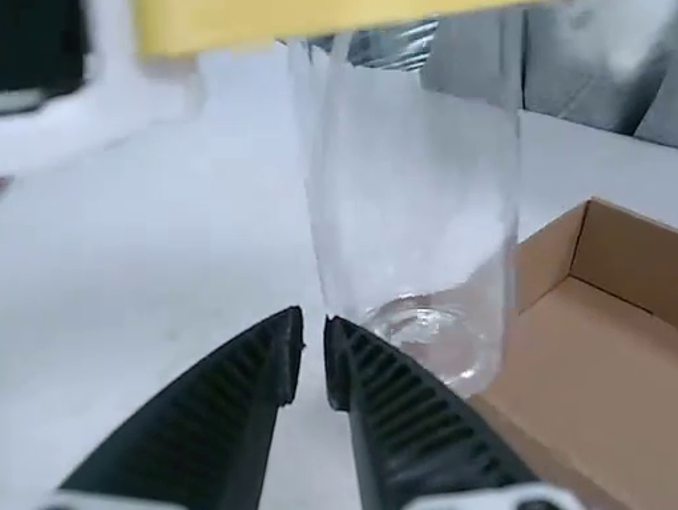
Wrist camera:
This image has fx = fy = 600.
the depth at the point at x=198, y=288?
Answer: 0.367 meters
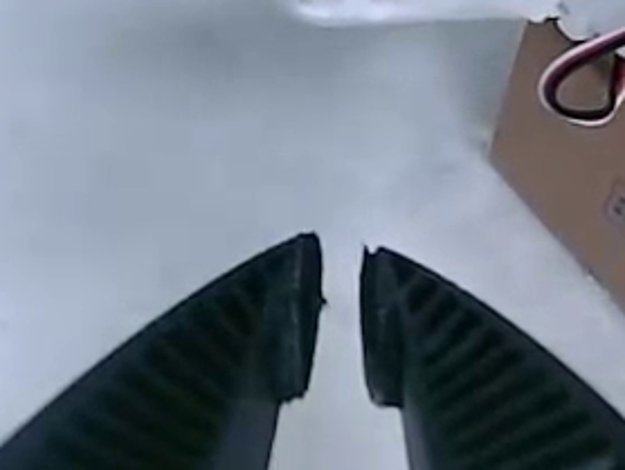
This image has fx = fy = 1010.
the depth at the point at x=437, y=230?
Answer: 0.242 meters
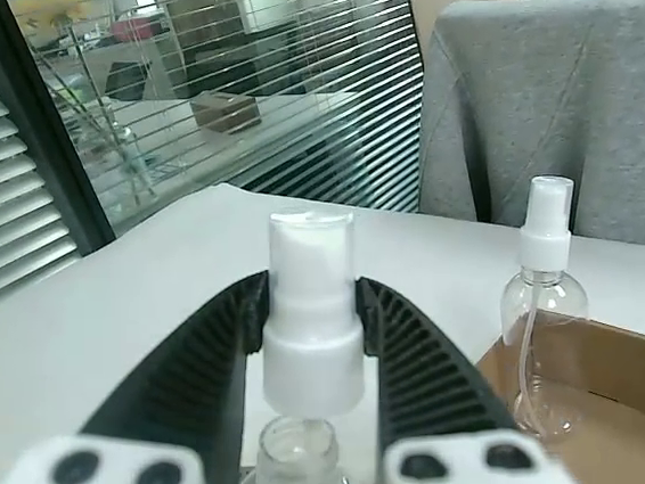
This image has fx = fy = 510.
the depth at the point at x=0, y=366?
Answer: 0.519 meters
